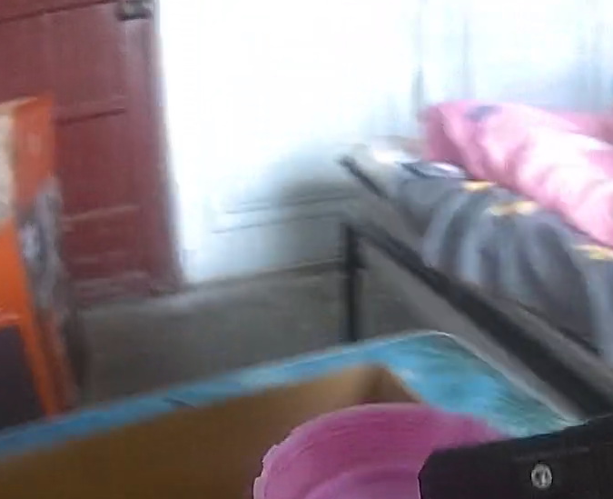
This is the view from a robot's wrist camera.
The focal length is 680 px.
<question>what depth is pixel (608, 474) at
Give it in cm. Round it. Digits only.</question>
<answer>11</answer>
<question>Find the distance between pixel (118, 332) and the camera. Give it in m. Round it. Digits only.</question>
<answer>1.94</answer>
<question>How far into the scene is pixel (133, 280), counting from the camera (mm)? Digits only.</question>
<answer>2143</answer>
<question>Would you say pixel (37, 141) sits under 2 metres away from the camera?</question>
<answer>Yes.</answer>
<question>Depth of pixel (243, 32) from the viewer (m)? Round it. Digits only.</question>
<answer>2.02</answer>
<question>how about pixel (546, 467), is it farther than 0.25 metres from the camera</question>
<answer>No.</answer>
